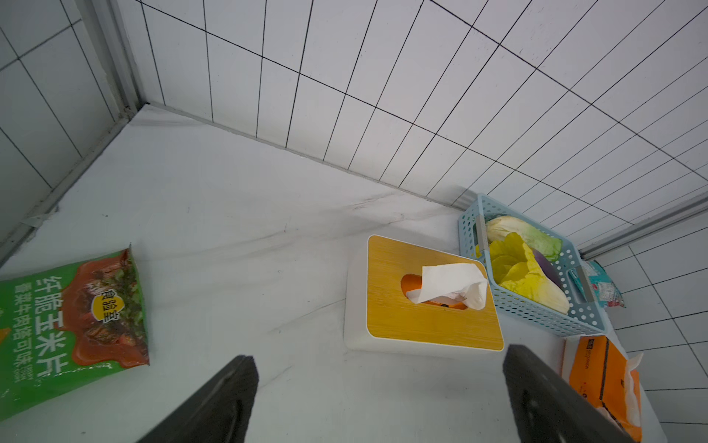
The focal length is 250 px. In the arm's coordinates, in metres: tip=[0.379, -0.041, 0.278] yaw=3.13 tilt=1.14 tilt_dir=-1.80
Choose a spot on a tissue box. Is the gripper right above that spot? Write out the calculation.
Tissue box: pixel (387, 323)
Spot straight below the gripper: (273, 398)
Error right in the picture ≈ 0.103 m
Error up in the picture ≈ 0.066 m
Picture right, in the arm's axes = (cos(yaw), sin(yaw)) = (cos(3.13), sin(3.13)) = (-1.000, 0.012)
Picture up, in the arm's axes = (-sin(yaw), cos(yaw)) = (-0.012, -1.000)
Move = error right × picture right + error up × picture up = 0.103 × (-1.000, 0.012) + 0.066 × (-0.012, -1.000) = (-0.104, -0.065) m
New position = tip + move = (0.379, -0.041) + (-0.104, -0.065) = (0.275, -0.106) m
Distance to move = √((-0.104)² + (-0.065)²) = 0.123 m
Lined up (within 0.02 m)? 0.123 ≥ 0.02, so no
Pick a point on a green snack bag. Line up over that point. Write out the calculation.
Green snack bag: pixel (72, 317)
Spot straight below the gripper: (273, 398)
Error right in the picture ≈ -0.196 m
Error up in the picture ≈ 0.056 m
Picture right, in the arm's axes = (cos(yaw), sin(yaw)) = (cos(3.13), sin(3.13)) = (-1.000, 0.012)
Picture up, in the arm's axes = (-sin(yaw), cos(yaw)) = (-0.012, -1.000)
Move = error right × picture right + error up × picture up = -0.196 × (-1.000, 0.012) + 0.056 × (-0.012, -1.000) = (0.195, -0.058) m
New position = tip + move = (0.379, -0.041) + (0.195, -0.058) = (0.574, -0.099) m
Distance to move = √(0.195² + (-0.058)²) = 0.203 m
Lined up before the move (within 0.02 m)? 0.203 ≥ 0.02, so no
